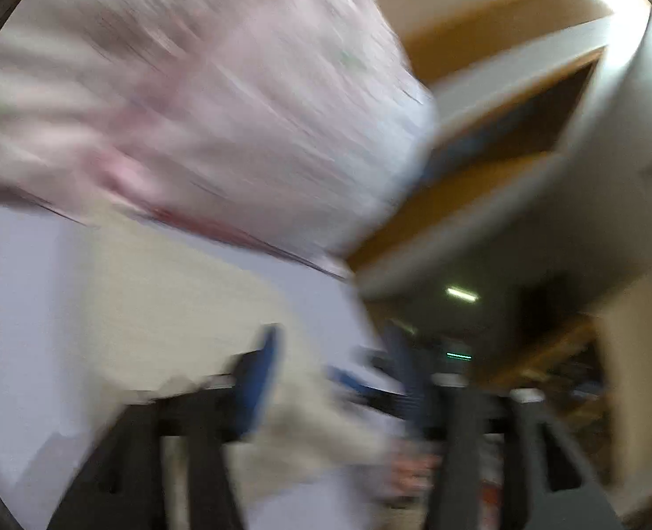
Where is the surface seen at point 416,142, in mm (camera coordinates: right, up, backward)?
(158, 214, -421)

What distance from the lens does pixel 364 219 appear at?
463 millimetres

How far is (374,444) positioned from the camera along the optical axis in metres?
0.32

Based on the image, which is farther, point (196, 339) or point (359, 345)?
point (359, 345)

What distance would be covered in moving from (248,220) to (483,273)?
265.6 centimetres

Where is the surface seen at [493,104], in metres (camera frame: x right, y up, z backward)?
(0.495, 0.477, -0.588)

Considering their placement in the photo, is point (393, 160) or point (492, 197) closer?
point (393, 160)

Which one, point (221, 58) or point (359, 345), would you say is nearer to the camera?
point (221, 58)

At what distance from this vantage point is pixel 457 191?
157.4 cm

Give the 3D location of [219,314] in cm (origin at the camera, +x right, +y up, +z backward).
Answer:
(-10.0, -4.6, -23.7)

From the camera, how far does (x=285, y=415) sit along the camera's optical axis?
231 millimetres

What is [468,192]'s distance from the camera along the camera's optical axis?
1.53 meters

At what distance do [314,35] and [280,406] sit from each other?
370 mm

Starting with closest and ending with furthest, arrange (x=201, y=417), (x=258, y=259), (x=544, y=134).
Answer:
(x=201, y=417) < (x=258, y=259) < (x=544, y=134)

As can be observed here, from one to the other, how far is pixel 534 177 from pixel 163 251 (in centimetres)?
215.5

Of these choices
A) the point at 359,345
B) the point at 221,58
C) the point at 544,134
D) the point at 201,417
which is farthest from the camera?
the point at 544,134

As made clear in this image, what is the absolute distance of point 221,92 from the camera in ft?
0.66

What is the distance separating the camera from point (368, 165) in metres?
0.37

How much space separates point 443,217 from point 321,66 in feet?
5.15

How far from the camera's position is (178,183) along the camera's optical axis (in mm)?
247

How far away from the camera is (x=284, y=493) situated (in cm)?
16.5

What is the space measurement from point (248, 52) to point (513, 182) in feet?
5.88

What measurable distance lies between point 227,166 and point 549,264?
9.691 ft
